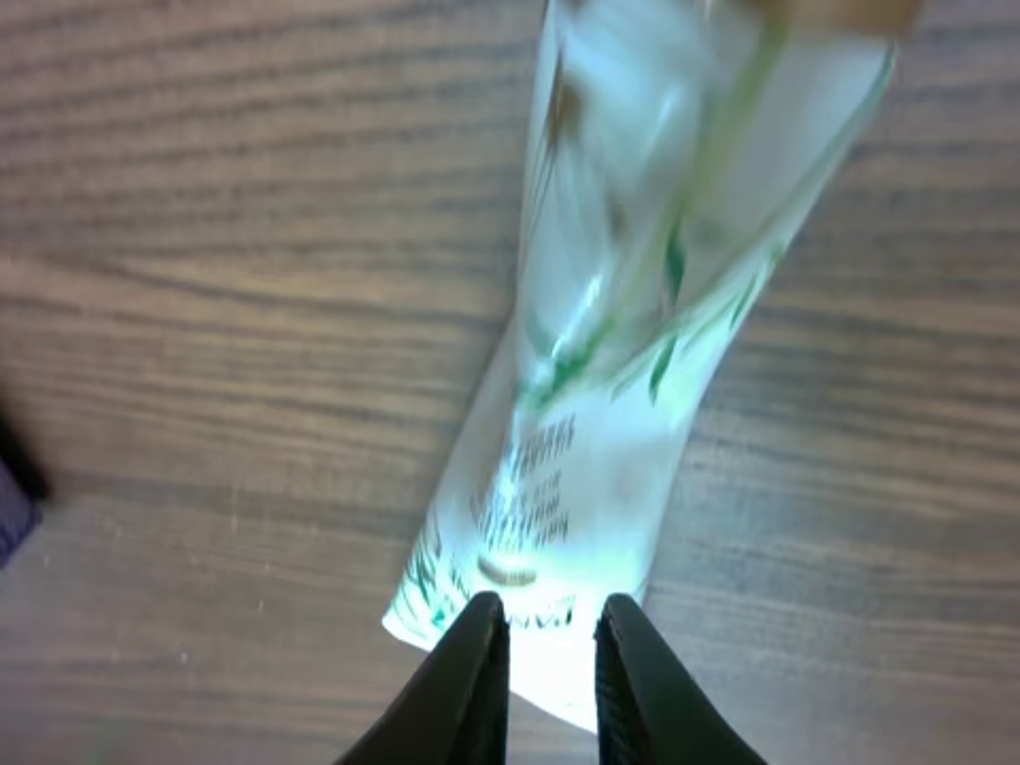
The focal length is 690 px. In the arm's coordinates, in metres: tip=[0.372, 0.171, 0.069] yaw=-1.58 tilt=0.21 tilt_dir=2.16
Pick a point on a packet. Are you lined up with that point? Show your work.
Packet: at (708, 96)
Going straight down, the gripper lands at: (596, 411)
Offset right in the picture: about 0.016 m
Offset up in the picture: about 0.059 m
Picture right, in the arm's axes = (cos(yaw), sin(yaw)) = (cos(-1.58), sin(-1.58)) = (-0.009, -1.000)
Picture up, in the arm's axes = (-sin(yaw), cos(yaw)) = (1.000, -0.009)
Move = offset right * picture right + offset up * picture up = 0.016 * (-0.009, -1.000) + 0.059 * (1.000, -0.009) = (0.059, -0.017) m
Target = tip + move = (0.372, 0.171) + (0.059, -0.017) = (0.431, 0.154) m
Distance to move = sqrt(0.059^2 + (-0.017)^2) = 0.061 m
Lined up (within 0.02 m)? 0.061 >= 0.02, so no
